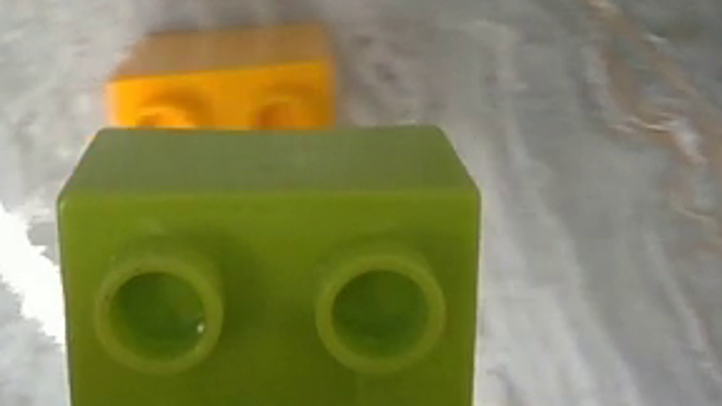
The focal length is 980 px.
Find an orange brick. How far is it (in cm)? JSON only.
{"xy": [221, 78], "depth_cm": 13.8}
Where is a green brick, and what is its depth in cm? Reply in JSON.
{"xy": [269, 322], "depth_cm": 7.6}
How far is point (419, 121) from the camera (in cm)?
17.7
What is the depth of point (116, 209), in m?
0.075
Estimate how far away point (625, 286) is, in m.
0.182
